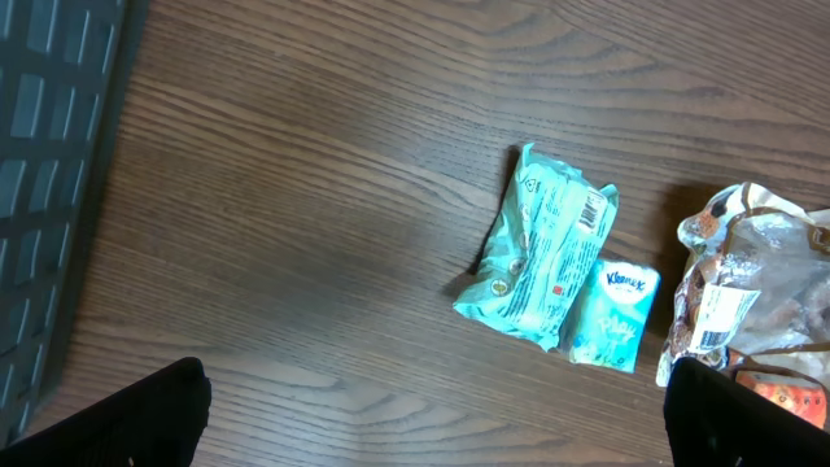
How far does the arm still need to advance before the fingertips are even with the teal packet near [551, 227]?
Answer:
The teal packet near [551, 227] is 17.7 centimeters ahead.
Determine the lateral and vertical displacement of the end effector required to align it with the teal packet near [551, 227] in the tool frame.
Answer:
It's 8.8 centimeters right and 4.4 centimeters down.
